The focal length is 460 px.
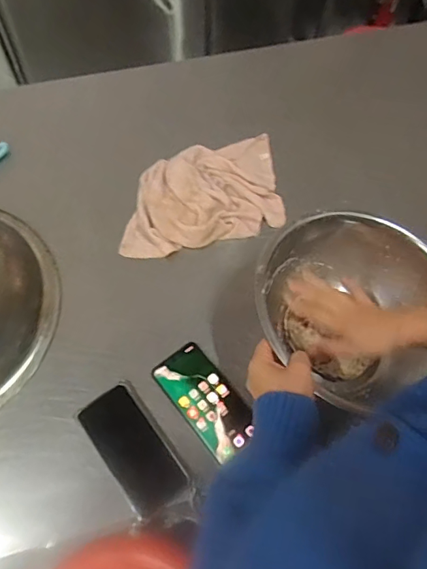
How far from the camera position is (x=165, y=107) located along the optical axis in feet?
3.283

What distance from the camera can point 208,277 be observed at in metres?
0.714

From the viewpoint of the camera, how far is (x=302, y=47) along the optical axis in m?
1.058

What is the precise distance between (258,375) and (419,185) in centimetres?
140.0

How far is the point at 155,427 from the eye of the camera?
0.607 m

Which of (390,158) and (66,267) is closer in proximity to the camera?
(66,267)

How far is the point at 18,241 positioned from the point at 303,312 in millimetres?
426

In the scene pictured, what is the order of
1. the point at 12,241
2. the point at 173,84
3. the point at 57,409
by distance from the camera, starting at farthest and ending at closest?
1. the point at 173,84
2. the point at 12,241
3. the point at 57,409

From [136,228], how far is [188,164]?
5.53 inches

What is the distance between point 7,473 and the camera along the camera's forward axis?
1.882 feet

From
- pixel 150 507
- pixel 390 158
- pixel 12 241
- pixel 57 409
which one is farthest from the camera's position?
pixel 390 158

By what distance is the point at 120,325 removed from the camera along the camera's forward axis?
0.666 metres

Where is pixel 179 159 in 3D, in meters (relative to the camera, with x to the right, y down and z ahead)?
(-0.056, -0.209, 0.771)

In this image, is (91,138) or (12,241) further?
(91,138)

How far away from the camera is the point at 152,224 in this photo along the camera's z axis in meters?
0.730

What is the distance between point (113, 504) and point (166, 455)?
0.283ft

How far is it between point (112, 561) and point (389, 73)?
126.6 centimetres

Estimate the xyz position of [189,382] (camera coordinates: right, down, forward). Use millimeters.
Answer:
(-32, 131, 625)

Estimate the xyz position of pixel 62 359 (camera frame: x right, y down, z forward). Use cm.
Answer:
(-20.7, 10.3, 63.7)

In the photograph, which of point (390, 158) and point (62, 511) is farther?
point (390, 158)

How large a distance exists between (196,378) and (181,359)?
0.034 meters

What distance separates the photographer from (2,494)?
1.863ft

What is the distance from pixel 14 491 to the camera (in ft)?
1.868
